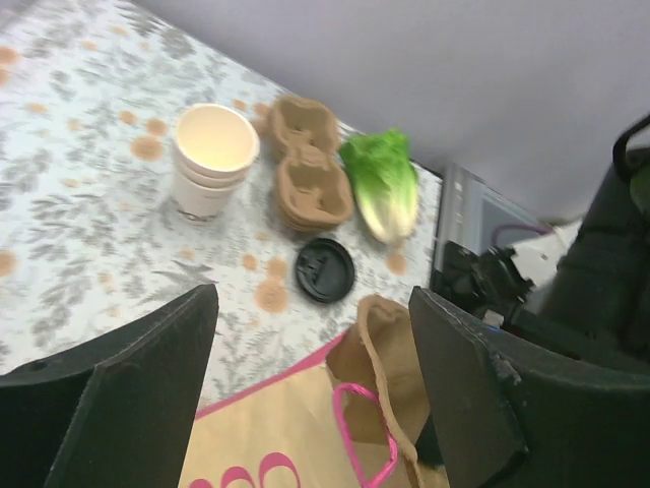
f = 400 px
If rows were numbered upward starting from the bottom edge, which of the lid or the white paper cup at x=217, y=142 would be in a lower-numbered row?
The lid.
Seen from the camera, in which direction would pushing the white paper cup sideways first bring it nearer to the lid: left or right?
Right.
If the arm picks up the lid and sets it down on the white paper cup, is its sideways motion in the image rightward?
No.
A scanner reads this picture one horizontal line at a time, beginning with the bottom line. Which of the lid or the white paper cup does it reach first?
The lid.
